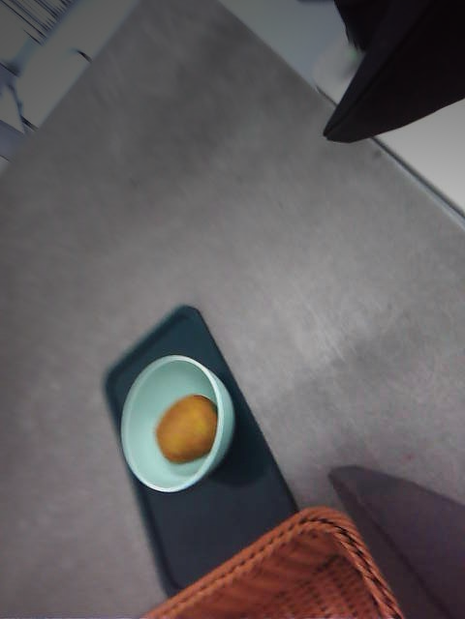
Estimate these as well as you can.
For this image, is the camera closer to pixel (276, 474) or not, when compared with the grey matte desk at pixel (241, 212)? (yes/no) Yes.
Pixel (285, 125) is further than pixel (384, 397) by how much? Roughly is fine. It's 0.14 m deeper.
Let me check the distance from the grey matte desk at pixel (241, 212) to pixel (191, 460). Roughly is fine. Around 0.27 m.
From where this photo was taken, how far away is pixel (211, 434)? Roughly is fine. I'd say 0.41 m.
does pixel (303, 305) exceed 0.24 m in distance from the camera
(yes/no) Yes.
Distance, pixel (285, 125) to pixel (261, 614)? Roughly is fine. The distance is about 0.48 m.
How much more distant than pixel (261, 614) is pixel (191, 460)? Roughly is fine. About 0.06 m further away.
